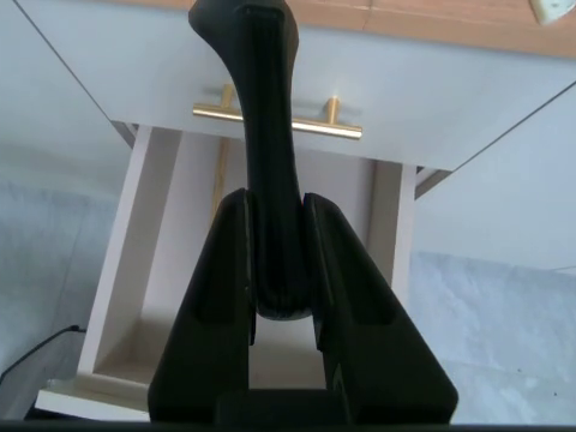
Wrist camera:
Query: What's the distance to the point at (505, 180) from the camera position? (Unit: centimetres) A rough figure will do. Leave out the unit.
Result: 53
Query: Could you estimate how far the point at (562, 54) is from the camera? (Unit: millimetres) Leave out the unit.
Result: 276
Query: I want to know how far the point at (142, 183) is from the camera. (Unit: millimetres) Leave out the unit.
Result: 492
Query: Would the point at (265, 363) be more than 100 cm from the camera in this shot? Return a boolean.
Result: False
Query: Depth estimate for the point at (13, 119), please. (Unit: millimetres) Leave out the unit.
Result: 457
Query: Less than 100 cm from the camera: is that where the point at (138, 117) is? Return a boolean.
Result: True
